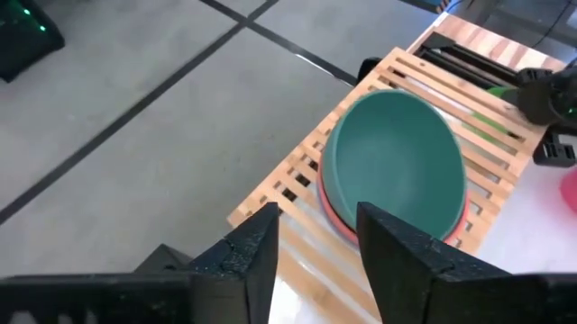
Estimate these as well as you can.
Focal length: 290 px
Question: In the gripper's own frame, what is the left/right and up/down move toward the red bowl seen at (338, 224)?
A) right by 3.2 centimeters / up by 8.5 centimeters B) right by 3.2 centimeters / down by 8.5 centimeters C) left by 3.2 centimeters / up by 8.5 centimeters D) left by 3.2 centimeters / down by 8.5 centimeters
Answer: B)

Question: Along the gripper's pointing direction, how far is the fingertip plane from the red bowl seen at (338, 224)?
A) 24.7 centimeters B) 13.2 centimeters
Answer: B)

